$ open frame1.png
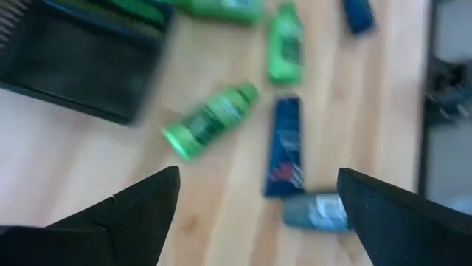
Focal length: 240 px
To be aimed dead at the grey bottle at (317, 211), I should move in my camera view down.
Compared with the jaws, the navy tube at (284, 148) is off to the right.
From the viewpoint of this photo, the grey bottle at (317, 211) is 10 inches away.
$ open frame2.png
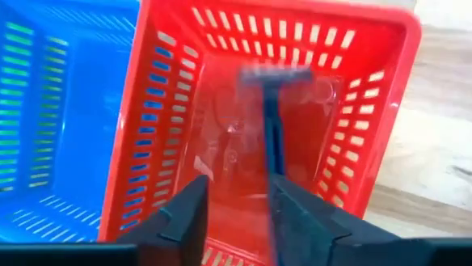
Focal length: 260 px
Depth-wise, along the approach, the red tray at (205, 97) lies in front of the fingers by 3 inches.
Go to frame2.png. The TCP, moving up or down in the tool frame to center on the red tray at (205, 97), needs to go 1 inch up.
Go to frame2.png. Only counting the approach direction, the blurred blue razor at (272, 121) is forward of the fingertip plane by 2 inches.
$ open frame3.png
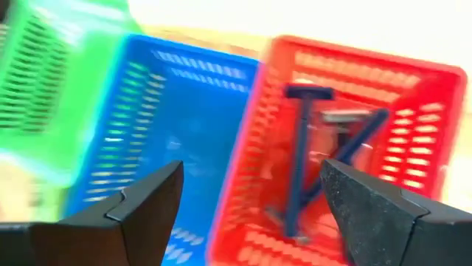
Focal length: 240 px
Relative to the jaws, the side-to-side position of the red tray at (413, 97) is 4 inches right.
